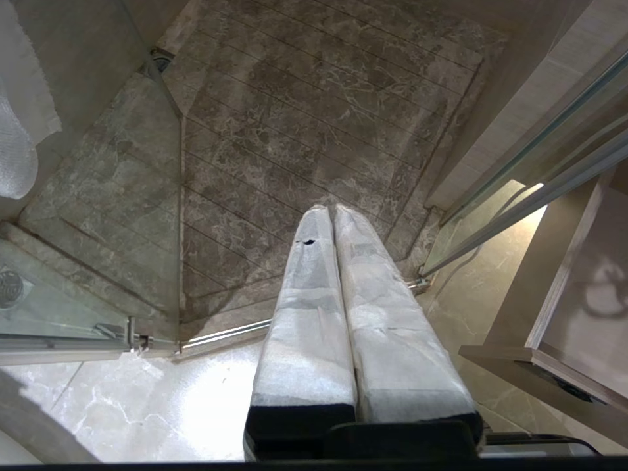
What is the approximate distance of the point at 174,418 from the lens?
0.892 metres

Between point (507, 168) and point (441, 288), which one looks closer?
point (507, 168)

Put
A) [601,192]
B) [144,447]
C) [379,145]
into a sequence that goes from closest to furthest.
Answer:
[601,192]
[144,447]
[379,145]

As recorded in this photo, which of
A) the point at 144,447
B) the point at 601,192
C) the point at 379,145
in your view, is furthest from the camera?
the point at 379,145

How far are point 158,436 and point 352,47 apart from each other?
1.035 m

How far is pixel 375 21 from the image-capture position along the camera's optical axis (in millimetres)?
1143

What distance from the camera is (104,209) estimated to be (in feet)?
3.010

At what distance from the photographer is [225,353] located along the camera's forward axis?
92.8 centimetres

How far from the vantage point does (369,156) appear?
3.432 feet

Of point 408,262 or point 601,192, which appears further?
point 408,262

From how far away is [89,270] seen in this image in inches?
35.60

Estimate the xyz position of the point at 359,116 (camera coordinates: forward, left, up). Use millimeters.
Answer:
(1073, -109, 296)

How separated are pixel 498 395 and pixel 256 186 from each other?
2.321 ft

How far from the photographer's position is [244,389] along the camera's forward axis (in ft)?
2.994

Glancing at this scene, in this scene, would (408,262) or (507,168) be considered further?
(408,262)

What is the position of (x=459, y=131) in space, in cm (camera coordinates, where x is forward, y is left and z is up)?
(106.9, -35.2, 25.5)

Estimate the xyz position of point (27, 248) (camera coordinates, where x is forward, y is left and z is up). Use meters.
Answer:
(0.903, 0.627, -0.029)

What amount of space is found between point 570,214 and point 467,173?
19.2 cm

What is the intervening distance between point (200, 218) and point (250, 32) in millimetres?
522

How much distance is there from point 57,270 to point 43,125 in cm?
67.8

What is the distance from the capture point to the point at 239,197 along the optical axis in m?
1.000

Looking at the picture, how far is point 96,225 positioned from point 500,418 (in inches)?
38.16

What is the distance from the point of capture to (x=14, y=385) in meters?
0.888
